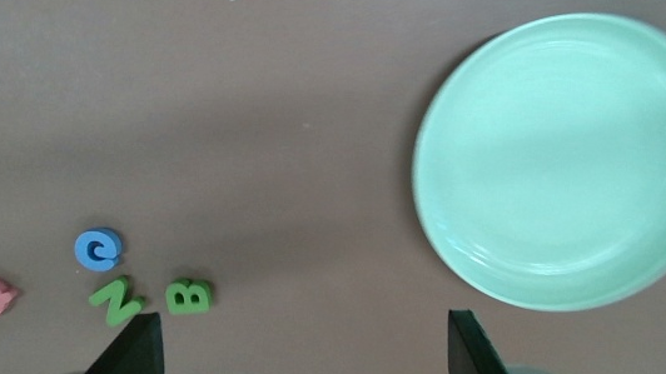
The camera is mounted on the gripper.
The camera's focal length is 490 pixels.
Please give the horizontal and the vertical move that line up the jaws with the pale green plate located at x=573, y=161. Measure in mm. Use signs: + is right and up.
(176, 27)
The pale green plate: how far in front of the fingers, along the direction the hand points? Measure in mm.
172
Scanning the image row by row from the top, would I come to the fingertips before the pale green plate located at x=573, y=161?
no
